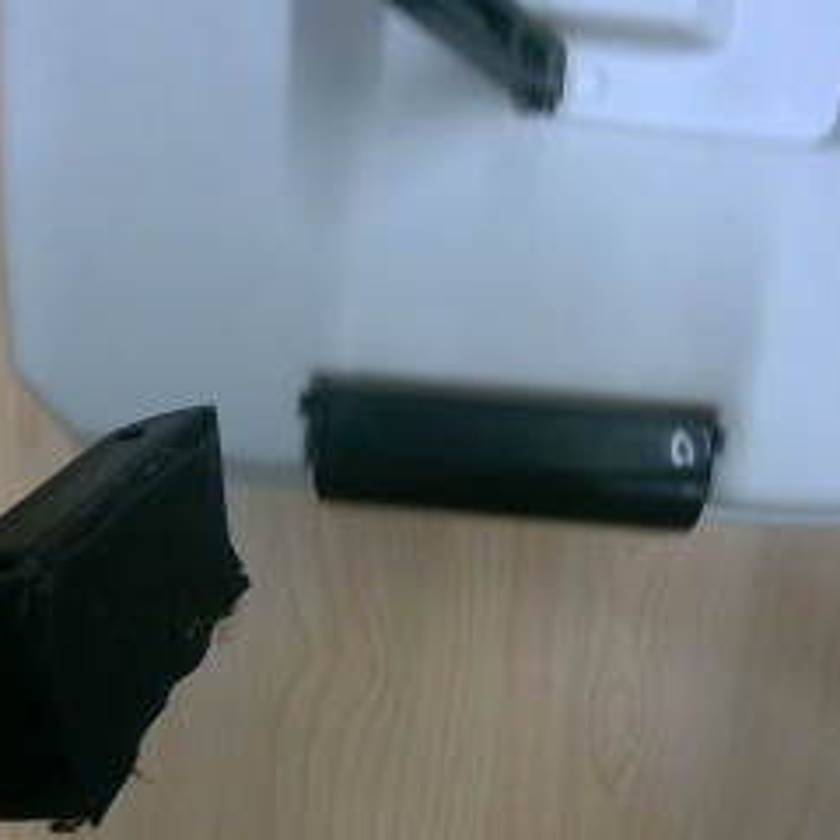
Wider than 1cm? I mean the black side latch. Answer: yes
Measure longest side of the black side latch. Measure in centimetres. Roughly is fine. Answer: around 7cm
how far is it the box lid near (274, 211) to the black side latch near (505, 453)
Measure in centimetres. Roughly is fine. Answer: around 5cm
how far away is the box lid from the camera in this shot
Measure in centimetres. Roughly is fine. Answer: around 12cm
